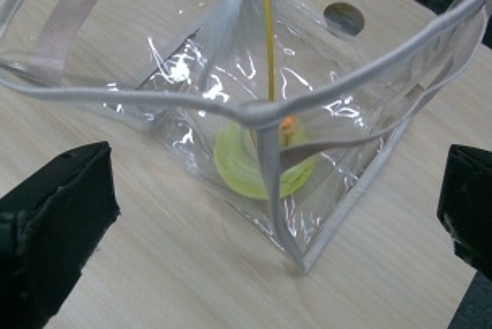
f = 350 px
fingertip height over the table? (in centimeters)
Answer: Approx. 22.2cm.
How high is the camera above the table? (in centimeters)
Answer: Approx. 32.9cm.
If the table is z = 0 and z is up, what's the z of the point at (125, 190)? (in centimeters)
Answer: Approx. 0.0cm.
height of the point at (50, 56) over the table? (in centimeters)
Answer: Approx. 8.0cm.
